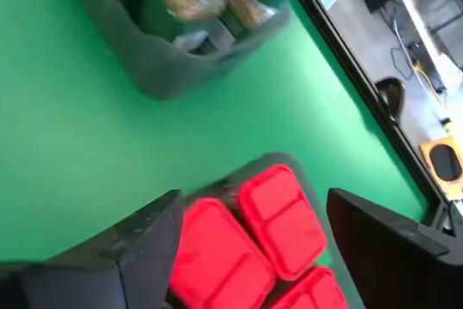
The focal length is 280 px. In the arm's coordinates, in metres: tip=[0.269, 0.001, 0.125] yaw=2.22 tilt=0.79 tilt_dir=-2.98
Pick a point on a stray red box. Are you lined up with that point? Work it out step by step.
Stray red box: at (281, 220)
Where the gripper would land, going straight down: (215, 214)
Gap right in the image ~ 0.046 m
Gap up in the image ~ 0.000 m
Image right, in the arm's axes = (cos(yaw), sin(yaw)) = (cos(2.22), sin(2.22)) = (-0.605, 0.797)
Image up, in the arm's axes = (-sin(yaw), cos(yaw)) = (-0.797, -0.605)
Move = gap right * image right + gap up * image up = 0.046 * (-0.605, 0.797) + 0.000 * (-0.797, -0.605) = (-0.028, 0.037) m
New position = tip + move = (0.269, 0.001) + (-0.028, 0.037) = (0.241, 0.038) m
Length of the move = sqrt((-0.028)**2 + 0.037**2) = 0.046 m
Lined up (within 0.02 m)? 0.046 >= 0.02, so no
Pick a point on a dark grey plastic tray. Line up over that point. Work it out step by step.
Dark grey plastic tray: at (167, 71)
Where the gripper would land, going straight down: (215, 214)
Gap right in the image ~ -0.027 m
Gap up in the image ~ 0.107 m
Image right, in the arm's axes = (cos(yaw), sin(yaw)) = (cos(2.22), sin(2.22)) = (-0.605, 0.797)
Image up, in the arm's axes = (-sin(yaw), cos(yaw)) = (-0.797, -0.605)
Move = gap right * image right + gap up * image up = -0.027 * (-0.605, 0.797) + 0.107 * (-0.797, -0.605) = (-0.069, -0.086) m
New position = tip + move = (0.269, 0.001) + (-0.069, -0.086) = (0.200, -0.085) m
Length of the move = sqrt((-0.069)**2 + (-0.086)**2) = 0.110 m
Lined up already (within 0.02 m)? 0.110 >= 0.02, so no
